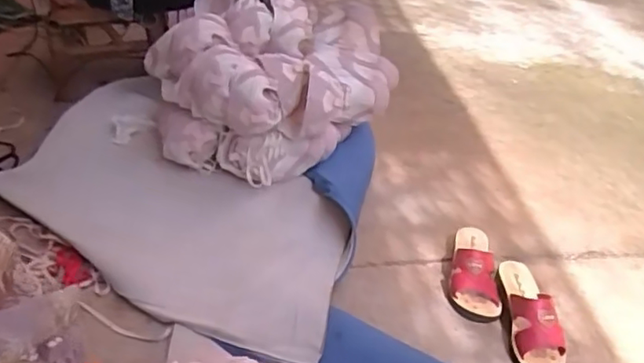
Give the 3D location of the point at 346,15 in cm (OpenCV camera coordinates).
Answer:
(5.3, -35.5, 129.8)

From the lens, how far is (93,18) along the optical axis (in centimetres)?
143.6

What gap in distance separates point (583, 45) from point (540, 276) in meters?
1.196

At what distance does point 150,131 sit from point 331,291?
2.193 feet

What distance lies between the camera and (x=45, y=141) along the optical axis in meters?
1.380

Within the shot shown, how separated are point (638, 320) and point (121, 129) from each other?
3.825 ft

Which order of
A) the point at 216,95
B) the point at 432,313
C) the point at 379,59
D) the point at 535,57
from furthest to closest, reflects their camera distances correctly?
the point at 535,57
the point at 379,59
the point at 216,95
the point at 432,313

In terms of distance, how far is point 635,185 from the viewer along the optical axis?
137.7 centimetres

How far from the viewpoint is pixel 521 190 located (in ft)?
4.401

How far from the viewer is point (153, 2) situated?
1.431 meters

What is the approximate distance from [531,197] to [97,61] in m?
1.128

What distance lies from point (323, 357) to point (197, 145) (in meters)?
0.555

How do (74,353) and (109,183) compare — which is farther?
(109,183)

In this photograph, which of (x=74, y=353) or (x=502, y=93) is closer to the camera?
(x=74, y=353)

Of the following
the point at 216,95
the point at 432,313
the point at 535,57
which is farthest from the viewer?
the point at 535,57

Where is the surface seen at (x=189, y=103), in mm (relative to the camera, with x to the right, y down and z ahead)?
(-273, -159, 1236)

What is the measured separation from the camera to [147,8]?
1.437 metres

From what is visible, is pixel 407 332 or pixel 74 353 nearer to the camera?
pixel 74 353

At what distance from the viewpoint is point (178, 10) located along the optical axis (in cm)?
146.1

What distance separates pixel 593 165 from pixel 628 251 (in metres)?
0.317

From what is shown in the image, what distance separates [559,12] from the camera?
2.276m

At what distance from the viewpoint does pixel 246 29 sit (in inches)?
53.22

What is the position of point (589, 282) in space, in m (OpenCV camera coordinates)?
(0.508, 0.193, 1.115)
